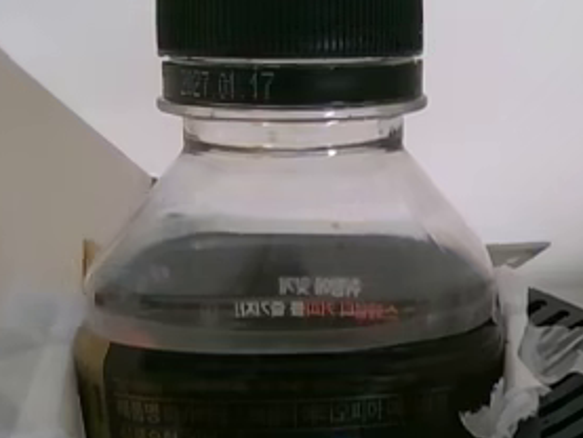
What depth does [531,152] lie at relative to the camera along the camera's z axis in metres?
0.994

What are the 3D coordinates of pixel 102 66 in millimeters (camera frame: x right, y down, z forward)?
(-182, -147, 830)

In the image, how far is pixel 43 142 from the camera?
863 millimetres

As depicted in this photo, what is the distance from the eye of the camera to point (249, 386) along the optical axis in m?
0.090

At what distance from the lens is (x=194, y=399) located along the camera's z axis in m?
0.092

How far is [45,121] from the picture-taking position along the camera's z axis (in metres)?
0.871

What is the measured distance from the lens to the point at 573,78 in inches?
32.73

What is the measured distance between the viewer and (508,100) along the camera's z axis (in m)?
0.875

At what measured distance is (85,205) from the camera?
0.929 metres

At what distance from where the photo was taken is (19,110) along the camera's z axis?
0.826m
